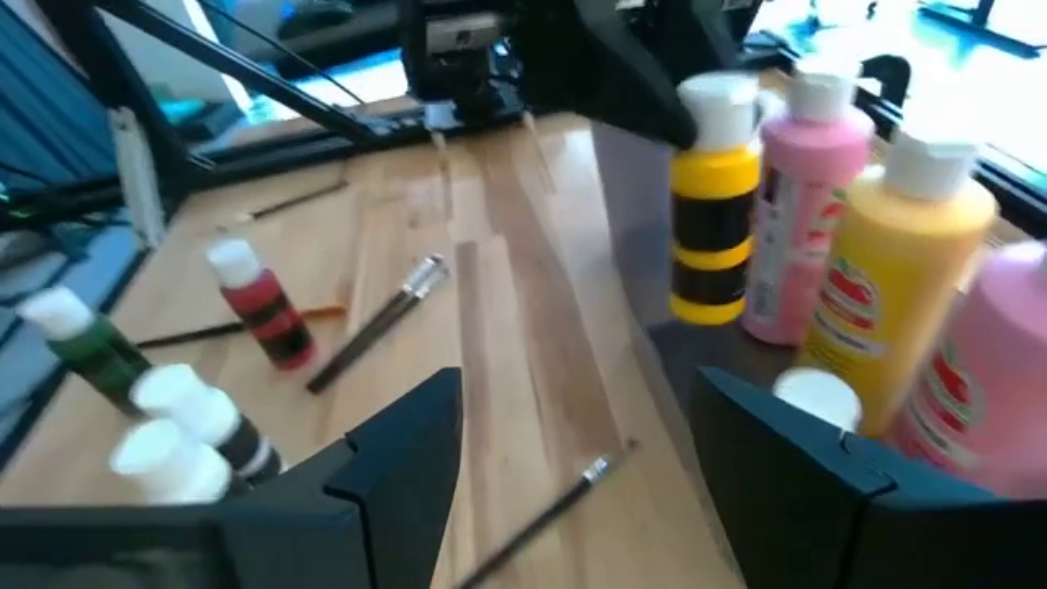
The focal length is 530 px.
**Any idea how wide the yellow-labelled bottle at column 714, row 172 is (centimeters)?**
Width-wise, the yellow-labelled bottle at column 714, row 172 comes in at 2.9 centimeters.

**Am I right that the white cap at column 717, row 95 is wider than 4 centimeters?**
no

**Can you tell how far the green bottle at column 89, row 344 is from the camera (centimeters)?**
The depth of the green bottle at column 89, row 344 is 32.4 centimeters.

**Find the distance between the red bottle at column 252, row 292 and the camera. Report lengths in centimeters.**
The estimated depth of the red bottle at column 252, row 292 from the camera is 33.5 centimeters.

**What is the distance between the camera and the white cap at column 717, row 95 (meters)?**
The white cap at column 717, row 95 sits 0.176 meters from the camera.

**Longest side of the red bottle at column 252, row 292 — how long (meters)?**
Along its longest axis, the red bottle at column 252, row 292 measures 0.099 meters.

